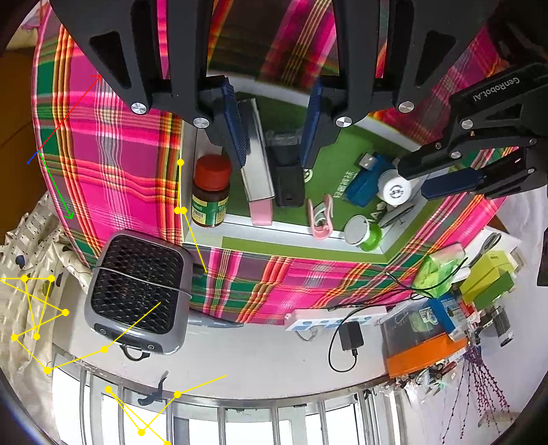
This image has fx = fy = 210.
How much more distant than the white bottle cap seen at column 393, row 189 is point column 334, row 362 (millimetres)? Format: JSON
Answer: {"estimate_mm": 349}
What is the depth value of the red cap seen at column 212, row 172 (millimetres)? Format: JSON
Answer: {"estimate_mm": 142}
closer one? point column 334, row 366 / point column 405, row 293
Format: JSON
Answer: {"estimate": "point column 405, row 293"}
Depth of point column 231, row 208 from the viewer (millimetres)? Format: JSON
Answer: {"estimate_mm": 202}
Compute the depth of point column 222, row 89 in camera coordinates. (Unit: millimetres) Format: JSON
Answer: {"estimate_mm": 67}
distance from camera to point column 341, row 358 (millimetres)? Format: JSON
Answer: {"estimate_mm": 514}
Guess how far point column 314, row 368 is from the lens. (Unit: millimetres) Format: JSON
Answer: {"estimate_mm": 479}
